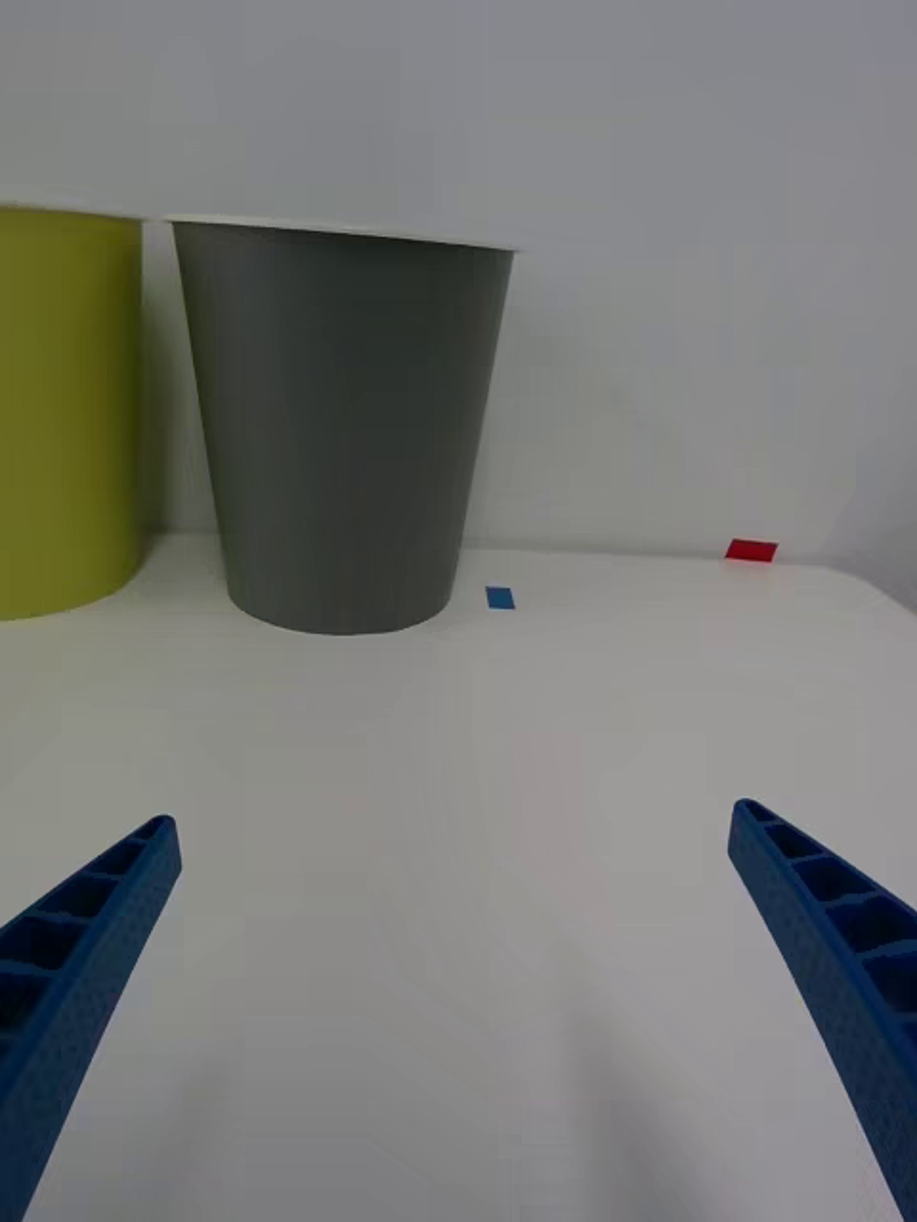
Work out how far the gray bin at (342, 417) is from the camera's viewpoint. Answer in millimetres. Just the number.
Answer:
402
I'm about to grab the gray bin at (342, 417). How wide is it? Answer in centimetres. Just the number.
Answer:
16.3
